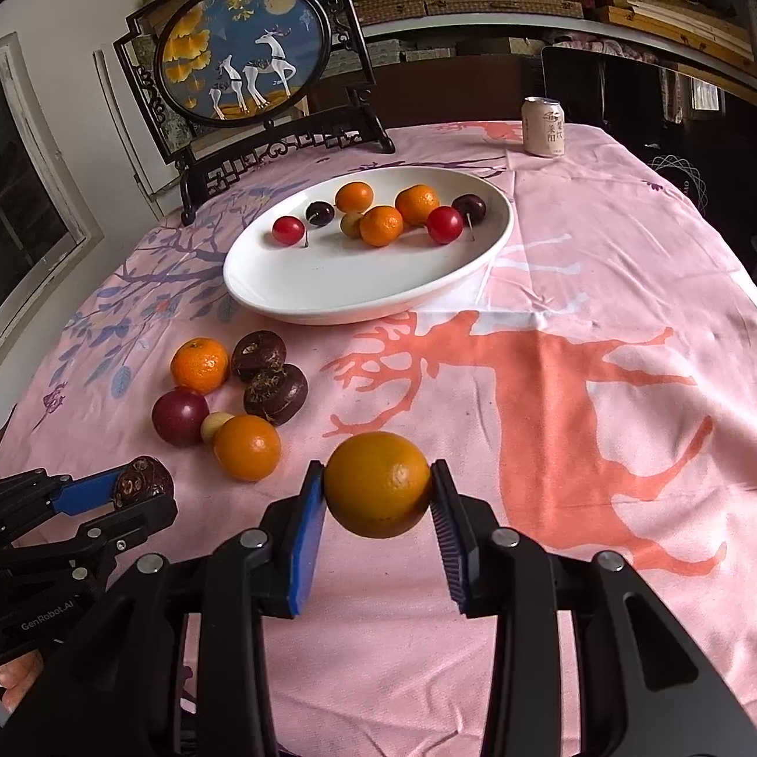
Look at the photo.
true width of the smooth round orange fruit: 34 millimetres
depth to the carved dark wooden chair: 536 millimetres
camera depth of the smooth round orange fruit: 106 millimetres
the pale drink can depth from viewpoint: 371 millimetres
